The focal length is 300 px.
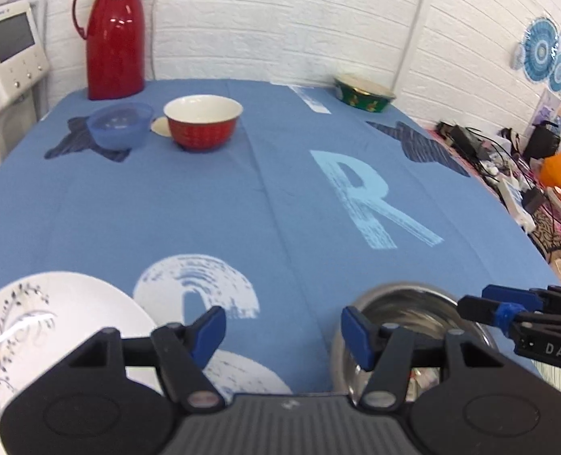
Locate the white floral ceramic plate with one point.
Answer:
(42, 333)

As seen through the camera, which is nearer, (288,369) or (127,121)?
(288,369)

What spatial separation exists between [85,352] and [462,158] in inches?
38.25

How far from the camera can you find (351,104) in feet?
2.161

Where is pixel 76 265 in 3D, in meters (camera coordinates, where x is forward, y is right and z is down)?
(0.225, -0.185, 0.032)

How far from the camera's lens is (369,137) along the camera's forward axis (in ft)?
1.736

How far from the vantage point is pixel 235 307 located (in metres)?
0.229

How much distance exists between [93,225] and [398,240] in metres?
0.329

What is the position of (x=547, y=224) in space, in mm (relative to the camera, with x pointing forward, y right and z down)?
(618, 775, -20)

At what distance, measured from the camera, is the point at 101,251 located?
242mm

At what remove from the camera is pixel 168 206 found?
0.985ft

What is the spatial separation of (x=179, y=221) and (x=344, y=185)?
0.214 metres

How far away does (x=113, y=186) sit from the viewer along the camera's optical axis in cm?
31.1

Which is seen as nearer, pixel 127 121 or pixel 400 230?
pixel 400 230

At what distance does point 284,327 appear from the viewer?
8.77 inches

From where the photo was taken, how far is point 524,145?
1.050 metres

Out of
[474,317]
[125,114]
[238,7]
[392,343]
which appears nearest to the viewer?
[392,343]
